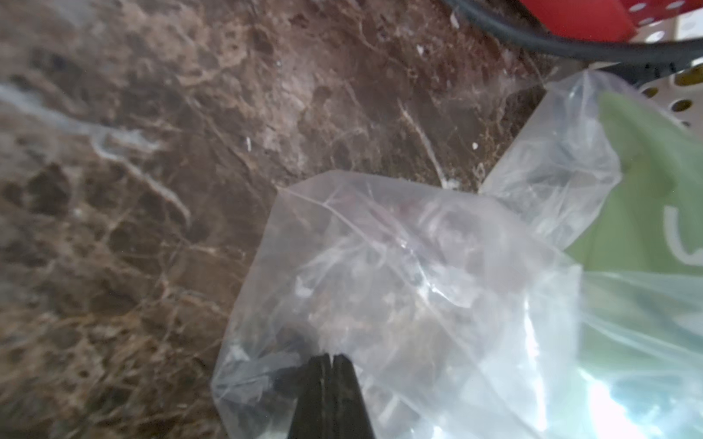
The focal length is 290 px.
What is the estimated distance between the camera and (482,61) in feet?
0.512

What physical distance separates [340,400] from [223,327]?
3.7 cm

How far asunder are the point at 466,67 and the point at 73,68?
6.07 inches

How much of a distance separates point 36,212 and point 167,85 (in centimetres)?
3.9

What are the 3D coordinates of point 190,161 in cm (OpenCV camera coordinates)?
(-4.3, -1.4, 7.3)

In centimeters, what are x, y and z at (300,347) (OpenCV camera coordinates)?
(-1.7, 3.8, 9.5)

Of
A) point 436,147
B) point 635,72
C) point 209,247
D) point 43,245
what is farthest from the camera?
point 635,72

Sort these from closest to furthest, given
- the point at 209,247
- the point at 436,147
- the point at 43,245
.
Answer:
the point at 43,245
the point at 209,247
the point at 436,147

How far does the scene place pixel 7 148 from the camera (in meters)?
0.053

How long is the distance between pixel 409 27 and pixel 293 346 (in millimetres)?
125

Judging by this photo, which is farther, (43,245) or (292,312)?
(292,312)

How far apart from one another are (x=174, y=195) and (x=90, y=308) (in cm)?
3.0

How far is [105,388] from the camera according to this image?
0.213ft

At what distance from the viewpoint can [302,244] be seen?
0.311 feet

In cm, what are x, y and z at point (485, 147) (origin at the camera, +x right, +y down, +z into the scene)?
(7.1, -3.6, 16.1)

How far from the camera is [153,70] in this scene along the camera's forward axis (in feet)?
0.220

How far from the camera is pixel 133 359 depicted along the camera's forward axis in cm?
6.8

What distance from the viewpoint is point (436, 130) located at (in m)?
0.135

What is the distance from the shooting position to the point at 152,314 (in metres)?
0.070

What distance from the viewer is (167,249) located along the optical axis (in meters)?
0.071

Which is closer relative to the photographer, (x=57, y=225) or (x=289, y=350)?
(x=57, y=225)
